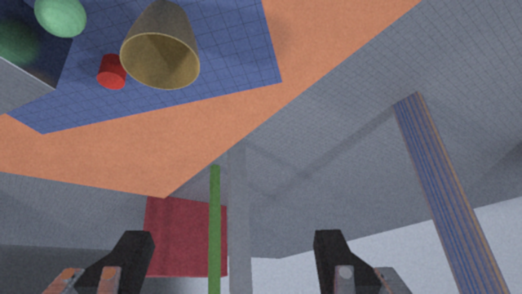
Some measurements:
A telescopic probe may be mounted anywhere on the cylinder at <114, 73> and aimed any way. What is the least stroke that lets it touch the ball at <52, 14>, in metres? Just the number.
0.05
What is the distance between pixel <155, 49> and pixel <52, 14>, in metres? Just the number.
0.09
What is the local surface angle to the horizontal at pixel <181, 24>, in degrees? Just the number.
78
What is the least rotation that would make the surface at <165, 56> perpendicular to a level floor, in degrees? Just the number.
14
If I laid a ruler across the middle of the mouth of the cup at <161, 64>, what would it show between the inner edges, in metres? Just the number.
0.07
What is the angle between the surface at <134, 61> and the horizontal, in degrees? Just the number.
81
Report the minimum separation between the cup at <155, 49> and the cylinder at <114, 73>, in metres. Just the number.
0.05
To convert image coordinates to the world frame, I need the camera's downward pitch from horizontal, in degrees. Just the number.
29
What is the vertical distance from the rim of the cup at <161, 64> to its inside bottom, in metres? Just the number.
0.06
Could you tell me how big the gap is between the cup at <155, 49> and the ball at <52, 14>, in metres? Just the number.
0.04
